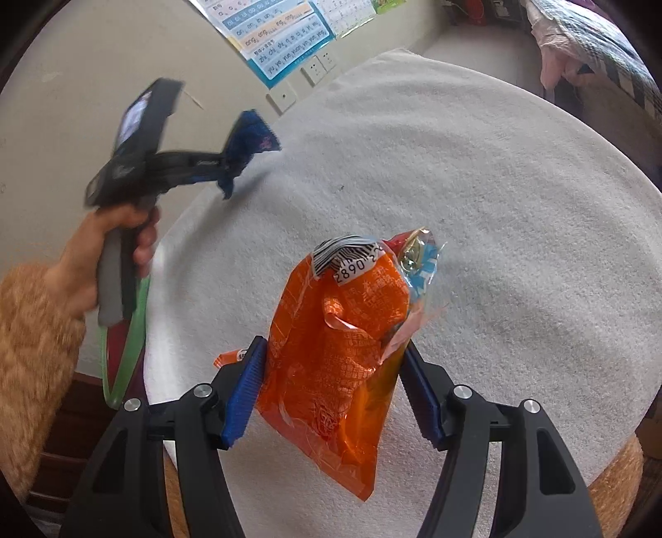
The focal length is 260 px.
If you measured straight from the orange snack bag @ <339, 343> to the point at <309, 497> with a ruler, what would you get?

Somewhere around 0.143 meters.

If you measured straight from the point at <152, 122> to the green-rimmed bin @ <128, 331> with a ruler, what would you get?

Somewhere around 0.260 meters.

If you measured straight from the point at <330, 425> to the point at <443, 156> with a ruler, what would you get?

Somewhere around 0.211 meters.

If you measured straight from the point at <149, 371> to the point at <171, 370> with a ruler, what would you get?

Somewhere around 0.028 meters.

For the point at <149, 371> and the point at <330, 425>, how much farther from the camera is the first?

About 0.129 meters further away.

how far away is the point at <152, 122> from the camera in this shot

Close to 0.133 meters.

